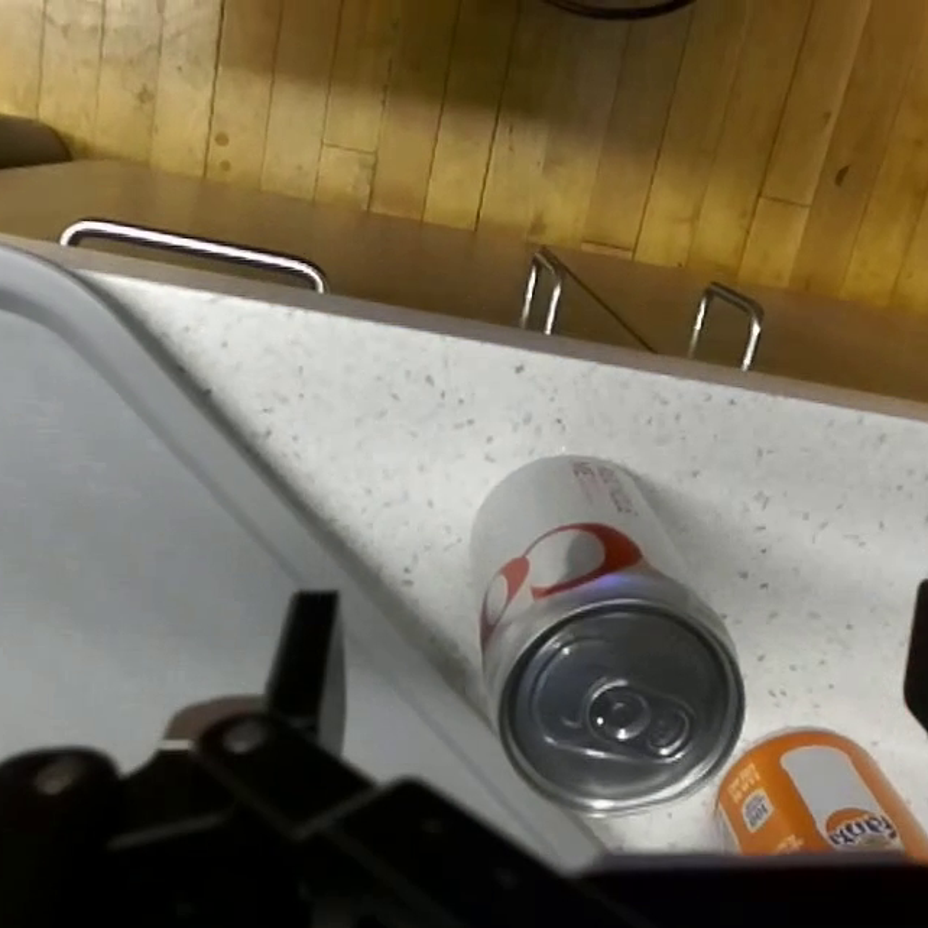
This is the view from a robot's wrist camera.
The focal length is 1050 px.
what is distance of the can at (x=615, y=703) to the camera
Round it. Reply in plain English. About 23cm from the camera.
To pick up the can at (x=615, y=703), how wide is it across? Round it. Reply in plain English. roughly 5cm
